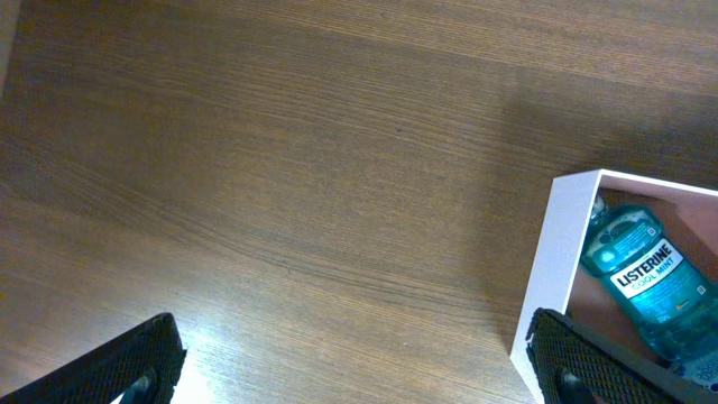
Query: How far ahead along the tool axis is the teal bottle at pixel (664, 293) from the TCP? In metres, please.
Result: Counting only the direction the gripper points, the teal bottle at pixel (664, 293) is ahead of the jaw tips by 0.178 metres.
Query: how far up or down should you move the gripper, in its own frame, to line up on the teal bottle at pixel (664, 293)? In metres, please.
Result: The gripper's vertical error to the teal bottle at pixel (664, 293), expressed in its own frame, is 0.138 metres down.
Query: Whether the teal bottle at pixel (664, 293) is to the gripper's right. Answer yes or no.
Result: yes
